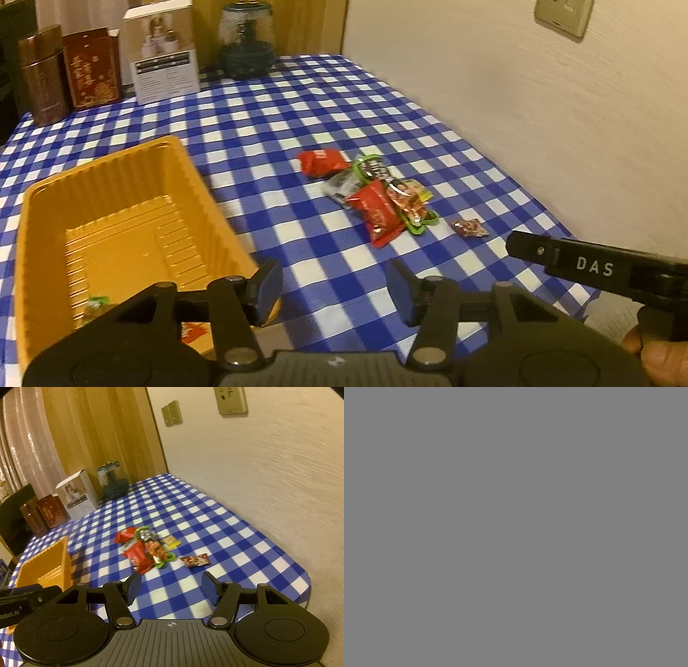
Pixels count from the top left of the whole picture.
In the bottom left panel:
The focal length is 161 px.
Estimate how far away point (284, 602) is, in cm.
6.3
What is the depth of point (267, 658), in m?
0.03
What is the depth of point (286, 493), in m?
0.21
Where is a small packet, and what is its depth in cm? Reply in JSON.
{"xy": [195, 560], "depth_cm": 29.2}
